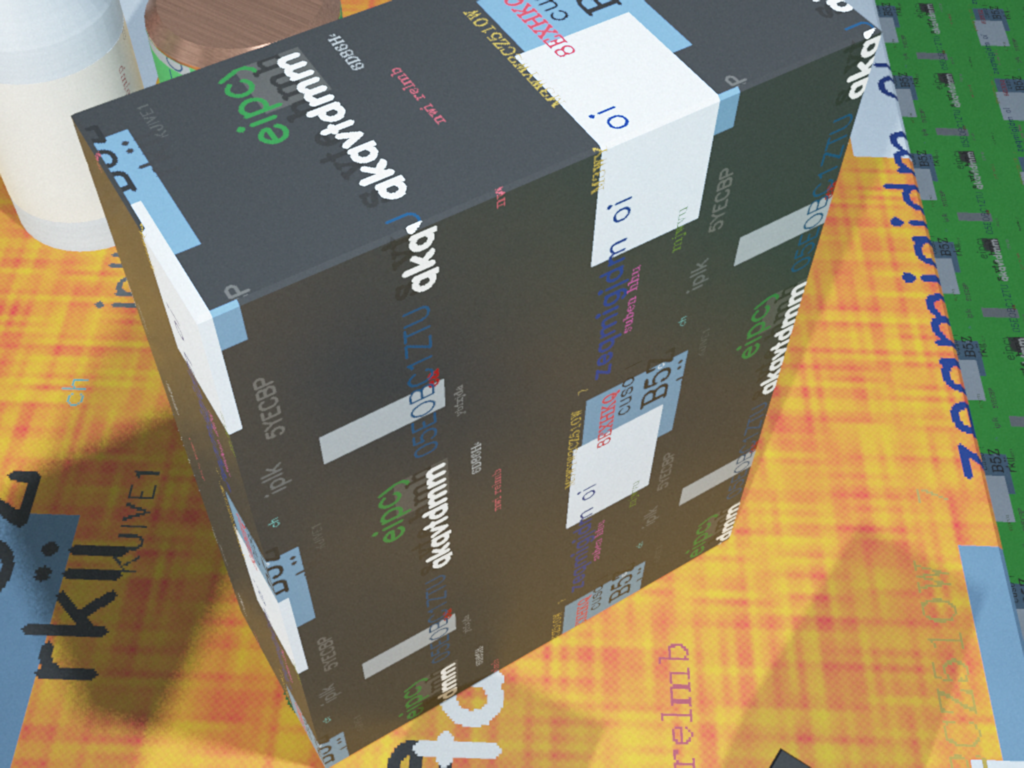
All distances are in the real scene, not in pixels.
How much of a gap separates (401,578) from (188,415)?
6.3cm

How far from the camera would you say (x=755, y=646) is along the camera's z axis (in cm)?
37.2

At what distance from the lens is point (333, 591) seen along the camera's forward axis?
0.278 meters

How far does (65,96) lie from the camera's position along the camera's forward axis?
0.410 m

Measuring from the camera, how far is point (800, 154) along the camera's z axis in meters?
0.255

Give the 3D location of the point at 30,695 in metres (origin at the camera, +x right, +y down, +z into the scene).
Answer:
(-0.138, 0.089, 0.360)

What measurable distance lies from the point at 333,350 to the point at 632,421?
0.102m

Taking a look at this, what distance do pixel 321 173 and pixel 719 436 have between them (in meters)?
0.156

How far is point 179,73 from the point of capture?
0.333 m

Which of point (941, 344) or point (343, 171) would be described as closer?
point (343, 171)

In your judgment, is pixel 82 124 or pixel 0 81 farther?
pixel 0 81

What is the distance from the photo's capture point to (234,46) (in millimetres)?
326

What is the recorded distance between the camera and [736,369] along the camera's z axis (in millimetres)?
310

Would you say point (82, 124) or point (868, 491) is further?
point (868, 491)

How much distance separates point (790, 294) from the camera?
0.975 ft

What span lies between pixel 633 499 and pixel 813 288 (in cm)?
16.2

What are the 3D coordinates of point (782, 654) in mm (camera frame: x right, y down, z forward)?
(80, 80, 371)

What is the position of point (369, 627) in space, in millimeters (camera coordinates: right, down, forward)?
(-34, 58, 300)

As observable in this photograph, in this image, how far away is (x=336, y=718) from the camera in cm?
32.7

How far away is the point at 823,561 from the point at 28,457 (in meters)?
0.256

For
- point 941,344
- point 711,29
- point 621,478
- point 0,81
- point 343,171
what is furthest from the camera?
point 941,344

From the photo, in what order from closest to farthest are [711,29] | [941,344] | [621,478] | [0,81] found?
[711,29], [621,478], [0,81], [941,344]

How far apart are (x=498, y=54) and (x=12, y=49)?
0.224 meters
